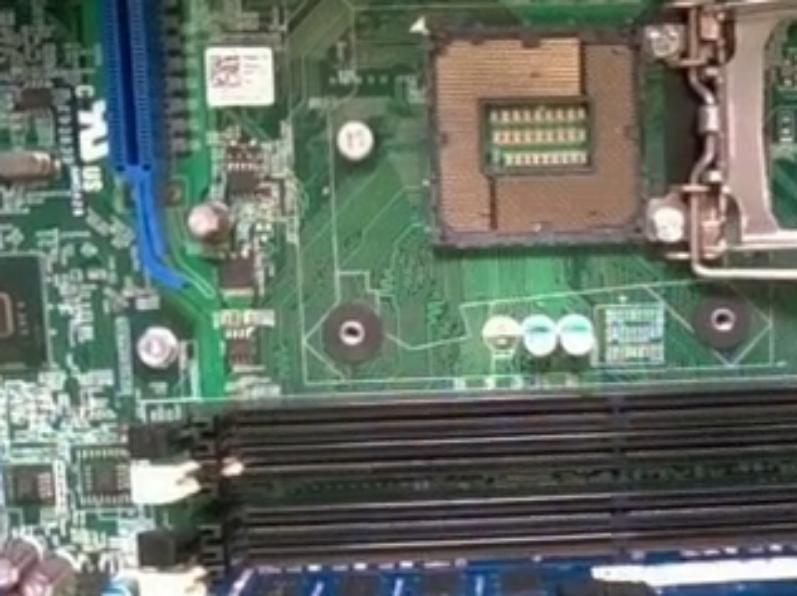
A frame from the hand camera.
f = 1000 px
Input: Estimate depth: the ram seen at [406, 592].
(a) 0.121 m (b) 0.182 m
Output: b
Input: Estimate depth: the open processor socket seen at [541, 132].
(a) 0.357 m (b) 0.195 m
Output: b
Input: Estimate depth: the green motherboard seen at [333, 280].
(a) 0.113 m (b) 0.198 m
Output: b
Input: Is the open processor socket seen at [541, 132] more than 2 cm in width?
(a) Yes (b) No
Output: a
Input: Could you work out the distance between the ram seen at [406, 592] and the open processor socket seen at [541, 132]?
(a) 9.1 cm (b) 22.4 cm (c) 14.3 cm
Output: a
